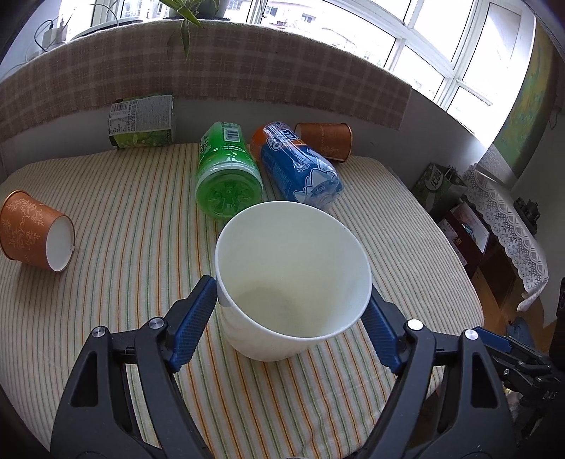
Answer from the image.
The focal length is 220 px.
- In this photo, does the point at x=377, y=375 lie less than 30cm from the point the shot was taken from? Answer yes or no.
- yes
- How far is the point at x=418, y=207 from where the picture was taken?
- Roughly 36.3cm from the viewpoint.
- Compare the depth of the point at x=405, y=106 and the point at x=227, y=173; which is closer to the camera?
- It looks like the point at x=227, y=173 is nearer.
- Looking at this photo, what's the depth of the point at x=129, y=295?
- Its depth is about 14.1cm.
